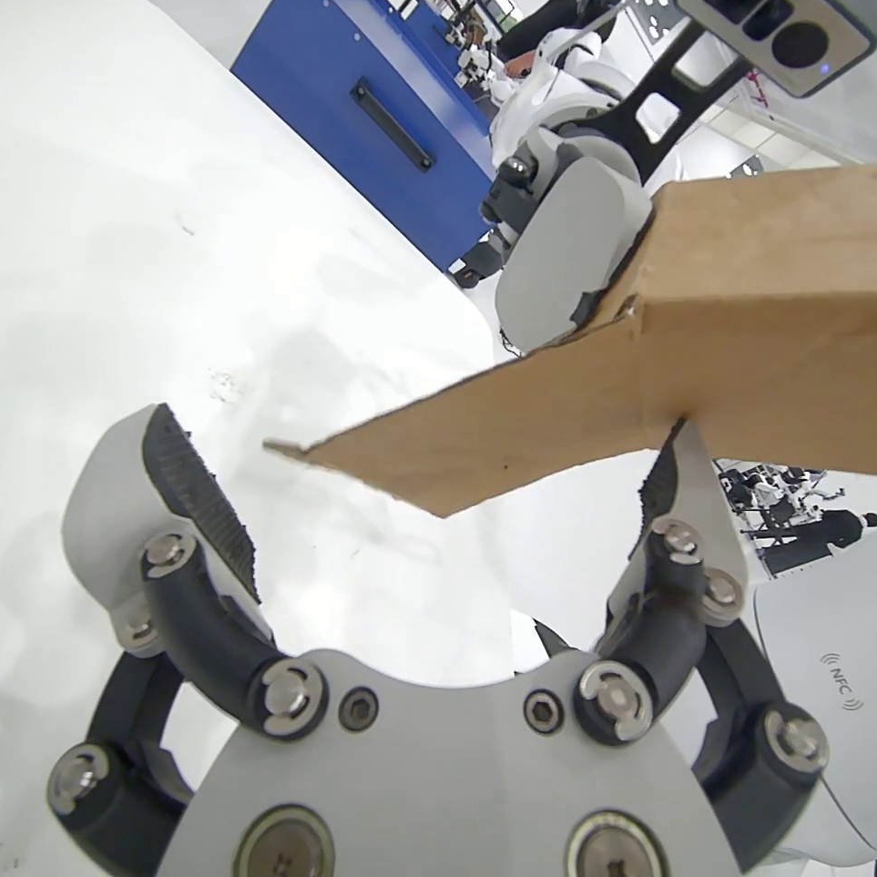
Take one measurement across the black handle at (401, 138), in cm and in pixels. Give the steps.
True size ≈ 13.9 cm
Endpoints: (355, 84), (428, 169)
Apparent size = √((428 − 355)² + (169 − 84)²) = 112 px
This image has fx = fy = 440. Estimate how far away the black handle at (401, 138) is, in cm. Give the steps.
Depth = focal length × true size ÷ apparent size = 440 × 13.9 ÷ 112 = 54.6 cm
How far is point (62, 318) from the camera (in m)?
0.219
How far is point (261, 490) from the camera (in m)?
0.256
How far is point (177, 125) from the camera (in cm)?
36.9
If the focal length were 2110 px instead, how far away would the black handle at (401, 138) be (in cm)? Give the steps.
Depth = focal length × true size ÷ apparent size = 2110 × 13.9 ÷ 112 = 261.9 cm
